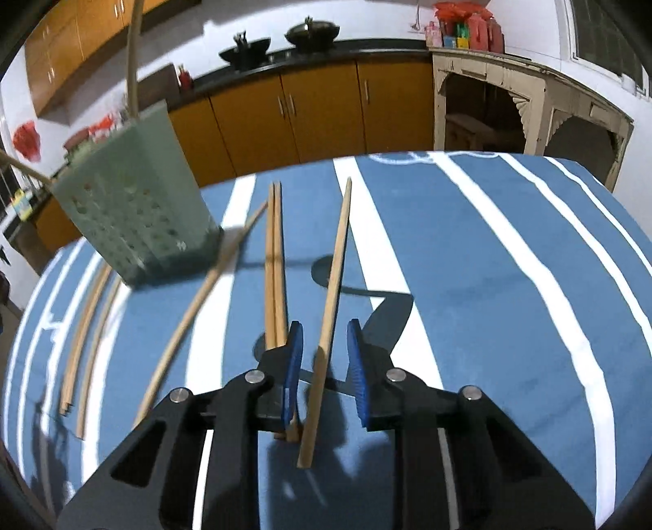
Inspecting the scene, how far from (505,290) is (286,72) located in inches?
50.85

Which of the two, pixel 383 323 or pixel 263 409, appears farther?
pixel 383 323

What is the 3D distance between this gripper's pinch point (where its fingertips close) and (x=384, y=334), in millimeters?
41

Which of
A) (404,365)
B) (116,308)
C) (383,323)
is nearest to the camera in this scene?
(404,365)

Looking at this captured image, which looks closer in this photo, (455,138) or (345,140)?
(455,138)

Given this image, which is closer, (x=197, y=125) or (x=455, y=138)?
(x=455, y=138)

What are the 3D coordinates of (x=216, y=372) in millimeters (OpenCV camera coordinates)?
(-72, 71, 145)

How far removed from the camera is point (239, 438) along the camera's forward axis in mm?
51

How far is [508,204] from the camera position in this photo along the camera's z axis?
21.8 cm

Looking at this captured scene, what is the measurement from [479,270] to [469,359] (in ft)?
0.245

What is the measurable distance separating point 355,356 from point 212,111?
4.614 ft

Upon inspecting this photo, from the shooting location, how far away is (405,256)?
190mm

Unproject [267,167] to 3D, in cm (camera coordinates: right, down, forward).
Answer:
(-33.3, -56.0, 135.5)

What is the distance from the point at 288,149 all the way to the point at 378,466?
1.423 metres

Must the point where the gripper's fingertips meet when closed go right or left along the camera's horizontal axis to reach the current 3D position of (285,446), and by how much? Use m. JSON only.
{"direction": "left", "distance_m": 0.023}

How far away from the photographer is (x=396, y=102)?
1108mm

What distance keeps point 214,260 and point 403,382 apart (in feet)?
0.647

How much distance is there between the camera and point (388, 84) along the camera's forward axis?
1.028 m

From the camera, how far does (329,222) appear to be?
0.231 metres

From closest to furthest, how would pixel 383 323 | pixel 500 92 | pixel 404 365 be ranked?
pixel 404 365 → pixel 383 323 → pixel 500 92

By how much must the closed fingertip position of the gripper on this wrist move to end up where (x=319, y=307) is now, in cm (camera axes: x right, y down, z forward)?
(-0.5, -0.7, 4.2)

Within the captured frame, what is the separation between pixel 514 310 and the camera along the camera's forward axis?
0.140 m

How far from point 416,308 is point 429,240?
7.0 cm

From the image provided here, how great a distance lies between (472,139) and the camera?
0.849m

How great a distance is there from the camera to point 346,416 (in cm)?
11.9

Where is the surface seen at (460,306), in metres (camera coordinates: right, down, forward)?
(0.092, 0.028, 0.153)

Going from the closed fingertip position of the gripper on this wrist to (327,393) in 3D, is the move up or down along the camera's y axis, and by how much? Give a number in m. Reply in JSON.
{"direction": "down", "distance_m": 0.037}
